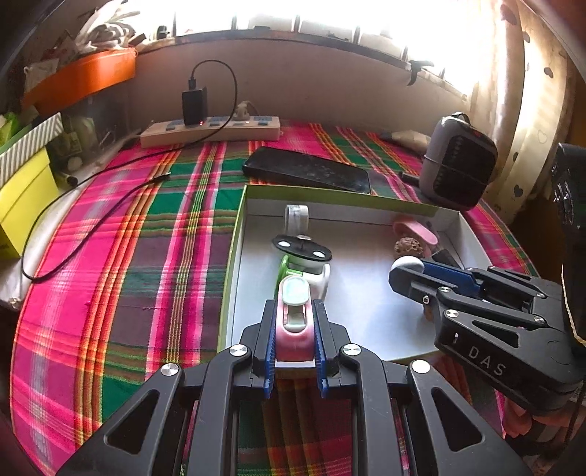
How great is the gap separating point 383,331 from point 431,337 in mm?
47

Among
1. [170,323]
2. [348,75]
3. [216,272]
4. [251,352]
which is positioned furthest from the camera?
[348,75]

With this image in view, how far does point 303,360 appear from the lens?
9.9 centimetres

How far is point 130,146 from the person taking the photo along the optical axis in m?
0.327

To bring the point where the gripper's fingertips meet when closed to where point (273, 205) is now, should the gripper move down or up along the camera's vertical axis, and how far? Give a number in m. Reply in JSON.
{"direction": "up", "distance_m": 0.075}

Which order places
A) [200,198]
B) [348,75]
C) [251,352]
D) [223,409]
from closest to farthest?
[223,409] < [251,352] < [200,198] < [348,75]

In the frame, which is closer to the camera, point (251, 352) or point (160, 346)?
point (251, 352)

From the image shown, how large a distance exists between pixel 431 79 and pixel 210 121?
58.8 cm

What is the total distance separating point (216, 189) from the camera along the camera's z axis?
9.51 inches

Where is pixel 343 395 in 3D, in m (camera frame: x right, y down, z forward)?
(0.018, 0.053, 0.068)

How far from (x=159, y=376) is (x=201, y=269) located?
0.379 feet

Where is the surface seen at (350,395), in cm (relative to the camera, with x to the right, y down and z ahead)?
(2.1, 5.3, 6.8)

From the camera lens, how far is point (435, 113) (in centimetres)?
46.8

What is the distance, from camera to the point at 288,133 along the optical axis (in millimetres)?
395

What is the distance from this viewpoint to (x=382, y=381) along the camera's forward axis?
2.44 inches

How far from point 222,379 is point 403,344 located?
0.135m

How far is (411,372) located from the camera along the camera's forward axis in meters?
0.064

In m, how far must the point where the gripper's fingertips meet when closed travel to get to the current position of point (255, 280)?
0.048

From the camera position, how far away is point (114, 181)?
0.241 m

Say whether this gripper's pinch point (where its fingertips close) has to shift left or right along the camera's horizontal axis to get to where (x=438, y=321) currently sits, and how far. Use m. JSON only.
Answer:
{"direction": "right", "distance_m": 0.073}

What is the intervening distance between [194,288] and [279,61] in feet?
1.612

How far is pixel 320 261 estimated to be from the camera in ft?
0.500

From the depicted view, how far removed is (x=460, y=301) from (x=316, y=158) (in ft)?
0.870

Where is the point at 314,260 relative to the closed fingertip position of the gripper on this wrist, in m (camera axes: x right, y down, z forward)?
(0.014, -0.027, 0.022)

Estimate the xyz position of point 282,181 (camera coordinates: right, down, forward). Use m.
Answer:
(-0.013, -0.080, 0.262)

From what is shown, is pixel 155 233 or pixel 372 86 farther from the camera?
pixel 372 86

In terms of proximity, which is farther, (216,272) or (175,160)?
(175,160)
